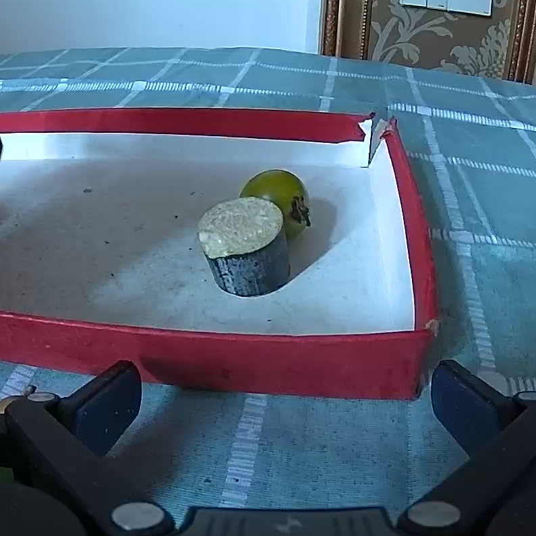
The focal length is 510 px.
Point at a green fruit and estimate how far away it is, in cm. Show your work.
Pixel: (275, 185)
Endpoints: (255, 175), (309, 222)
Apparent size = √((309 − 255)² + (222 − 175)²) = 72 px
Actual size ≈ 3.4 cm
Distance = focal length × actual size ÷ apparent size = 510 × 3.4 ÷ 72 = 24.1 cm
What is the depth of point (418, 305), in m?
0.176
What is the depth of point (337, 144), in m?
0.309
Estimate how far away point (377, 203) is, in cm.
27.6
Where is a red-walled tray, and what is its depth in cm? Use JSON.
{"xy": [80, 167], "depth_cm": 30.2}
